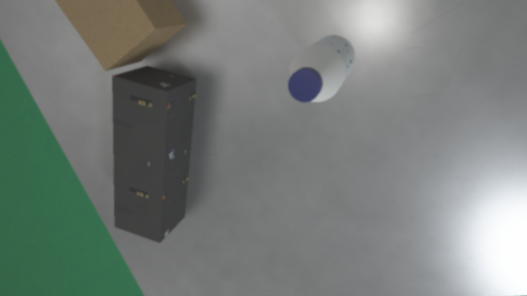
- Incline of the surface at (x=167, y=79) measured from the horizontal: 90 degrees
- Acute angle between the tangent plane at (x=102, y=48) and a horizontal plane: 0 degrees
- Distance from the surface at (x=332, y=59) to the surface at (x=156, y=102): 249 mm
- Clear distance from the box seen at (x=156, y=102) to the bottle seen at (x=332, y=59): 174 mm
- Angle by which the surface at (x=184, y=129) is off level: 90 degrees
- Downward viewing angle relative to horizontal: 62 degrees
